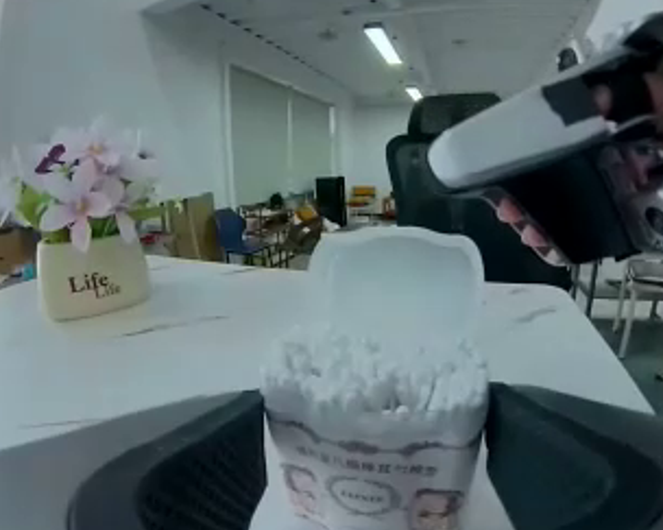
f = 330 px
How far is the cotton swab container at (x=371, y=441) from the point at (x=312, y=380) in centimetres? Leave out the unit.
2.4

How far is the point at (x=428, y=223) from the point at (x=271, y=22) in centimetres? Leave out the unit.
309.0

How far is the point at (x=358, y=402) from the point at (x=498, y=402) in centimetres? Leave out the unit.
3.7

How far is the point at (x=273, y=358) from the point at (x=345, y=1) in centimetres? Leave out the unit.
331.4

